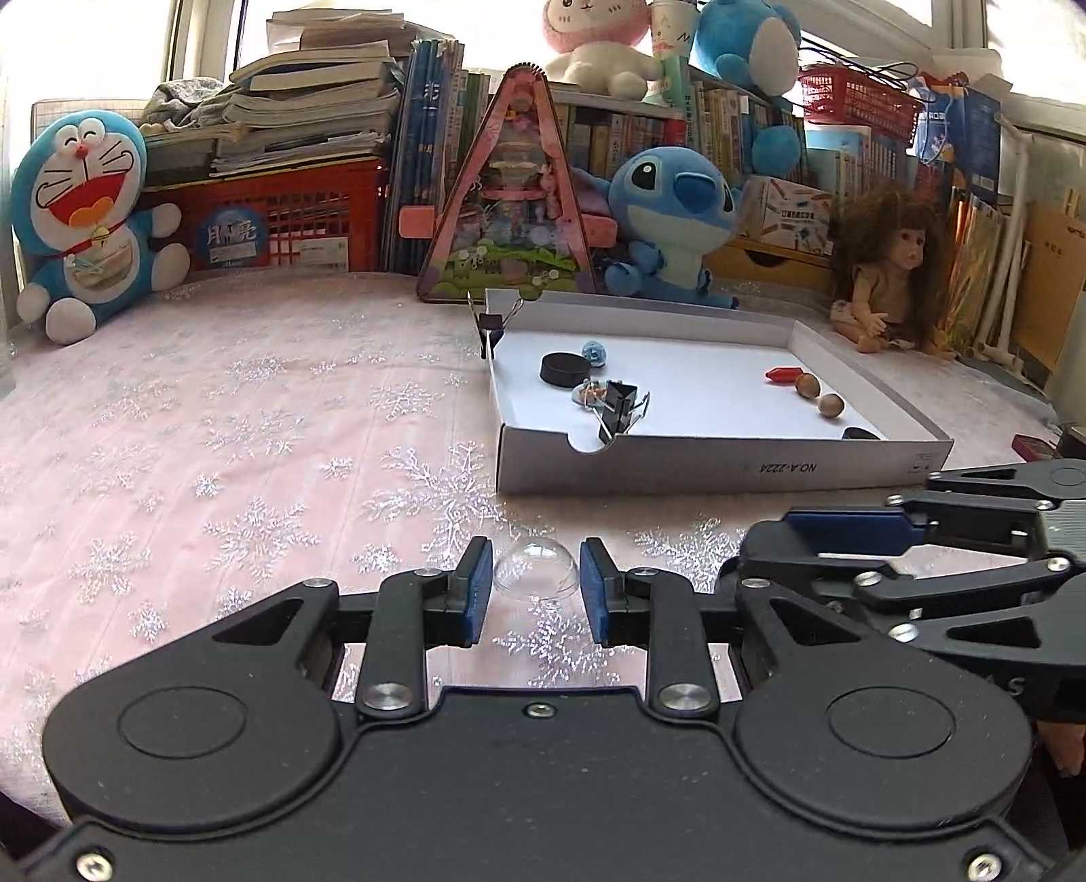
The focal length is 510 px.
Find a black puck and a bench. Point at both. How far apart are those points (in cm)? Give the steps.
Black puck: at (563, 368), depth ≈ 32.5 cm
Bench: at (203, 435), depth ≈ 23.5 cm
Difference in the image plane ≈ 20.5 cm
Depth difference = 32.5 - 23.5 = 9.0 cm
Straight-line distance = √(difference in the image plane² + depth difference²) = √(20.5² + 9.0²) = 22.4 cm
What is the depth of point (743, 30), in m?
0.498
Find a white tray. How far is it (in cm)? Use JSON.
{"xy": [719, 469], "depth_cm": 23.1}
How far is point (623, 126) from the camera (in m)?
0.558
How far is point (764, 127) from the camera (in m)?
0.591
